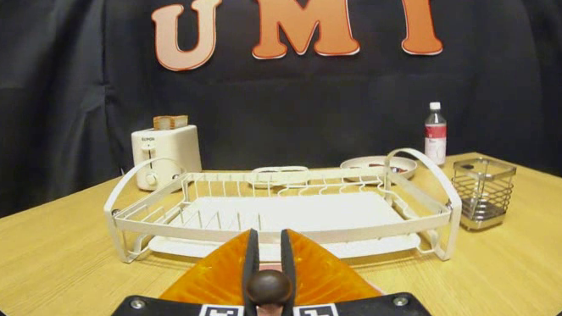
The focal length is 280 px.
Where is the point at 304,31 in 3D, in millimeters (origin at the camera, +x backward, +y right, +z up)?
(-794, 80, 456)

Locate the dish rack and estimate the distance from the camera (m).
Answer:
(281, 212), 0.474 m

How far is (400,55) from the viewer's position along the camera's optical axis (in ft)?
2.569

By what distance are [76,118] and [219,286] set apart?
3.301ft

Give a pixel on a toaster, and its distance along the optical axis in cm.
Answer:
(166, 152), 57.2 cm

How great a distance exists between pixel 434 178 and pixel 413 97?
356 millimetres

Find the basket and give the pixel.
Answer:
[484, 192]

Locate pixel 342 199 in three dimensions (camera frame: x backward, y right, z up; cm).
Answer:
(-51.1, 11.6, -9.2)

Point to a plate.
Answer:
[360,163]

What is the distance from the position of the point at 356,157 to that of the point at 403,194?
1.222 feet

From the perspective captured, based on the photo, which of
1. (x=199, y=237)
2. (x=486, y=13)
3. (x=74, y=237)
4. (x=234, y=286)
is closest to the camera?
(x=234, y=286)

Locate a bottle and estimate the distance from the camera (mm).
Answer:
(436, 133), 646 mm

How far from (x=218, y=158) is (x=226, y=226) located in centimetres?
55.4

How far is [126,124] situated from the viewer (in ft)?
3.067

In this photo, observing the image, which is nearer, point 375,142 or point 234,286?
point 234,286

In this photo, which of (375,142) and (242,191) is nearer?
(242,191)

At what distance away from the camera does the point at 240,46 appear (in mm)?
832

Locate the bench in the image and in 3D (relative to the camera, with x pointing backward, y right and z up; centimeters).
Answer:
[73, 275], at (-23.0, -23.8, -17.5)

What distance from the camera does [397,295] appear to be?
76mm

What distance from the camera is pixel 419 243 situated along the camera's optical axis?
0.985 feet

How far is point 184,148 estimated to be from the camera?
64.0cm

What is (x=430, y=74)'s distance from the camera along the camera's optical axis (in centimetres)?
78.8

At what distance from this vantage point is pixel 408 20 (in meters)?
0.747
